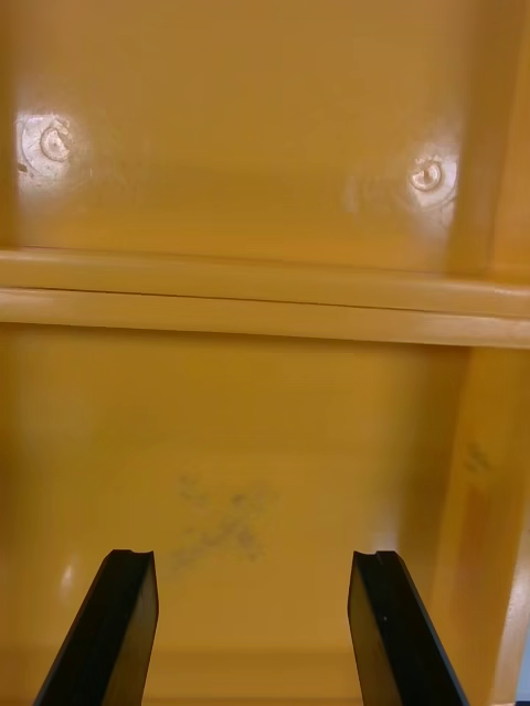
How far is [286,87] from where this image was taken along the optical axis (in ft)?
0.78

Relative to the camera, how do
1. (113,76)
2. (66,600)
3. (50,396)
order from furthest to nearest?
1. (66,600)
2. (50,396)
3. (113,76)

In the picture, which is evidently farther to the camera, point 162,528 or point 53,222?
point 162,528

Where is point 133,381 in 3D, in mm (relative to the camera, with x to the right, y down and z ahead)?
(-74, 17, 262)

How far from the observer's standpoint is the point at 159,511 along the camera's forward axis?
10.92 inches

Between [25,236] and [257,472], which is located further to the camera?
[257,472]

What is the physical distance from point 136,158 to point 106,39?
2.41 inches

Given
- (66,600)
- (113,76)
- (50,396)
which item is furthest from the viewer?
(66,600)

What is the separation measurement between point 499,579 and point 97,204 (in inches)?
12.47

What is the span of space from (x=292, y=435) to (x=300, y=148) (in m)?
0.17

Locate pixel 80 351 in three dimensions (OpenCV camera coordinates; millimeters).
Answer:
(-104, -1, 257)

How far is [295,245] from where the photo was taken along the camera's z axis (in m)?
0.25

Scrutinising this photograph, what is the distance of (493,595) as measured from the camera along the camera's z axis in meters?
0.26

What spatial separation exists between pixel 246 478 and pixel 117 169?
198 mm

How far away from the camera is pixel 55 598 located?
0.28 metres

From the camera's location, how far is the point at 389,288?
0.20 meters

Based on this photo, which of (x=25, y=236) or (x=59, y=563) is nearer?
(x=25, y=236)

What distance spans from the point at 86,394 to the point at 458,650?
0.960ft

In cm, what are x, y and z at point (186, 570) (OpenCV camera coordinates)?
(-4.6, 14.4, 28.6)

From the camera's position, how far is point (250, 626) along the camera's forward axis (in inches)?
11.68

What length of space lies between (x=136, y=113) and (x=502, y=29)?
0.21m

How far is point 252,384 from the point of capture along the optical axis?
267 millimetres

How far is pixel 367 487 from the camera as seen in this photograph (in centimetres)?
28.4
